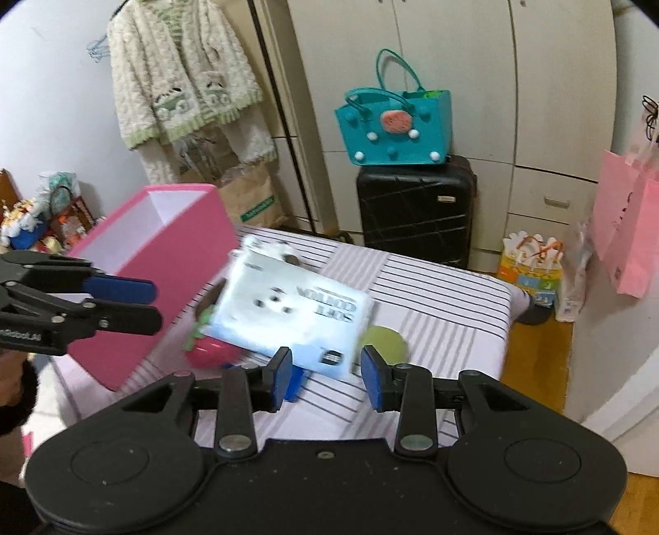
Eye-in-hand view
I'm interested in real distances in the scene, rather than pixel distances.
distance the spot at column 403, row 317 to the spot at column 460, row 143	0.821 m
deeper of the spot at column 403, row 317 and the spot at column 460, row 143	The spot at column 460, row 143
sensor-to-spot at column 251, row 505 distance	0.039 m
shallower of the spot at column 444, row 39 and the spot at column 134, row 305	The spot at column 134, row 305
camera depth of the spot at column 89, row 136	1.074 m
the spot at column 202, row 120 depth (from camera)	0.948 m
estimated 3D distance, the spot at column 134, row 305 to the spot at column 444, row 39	0.989 m
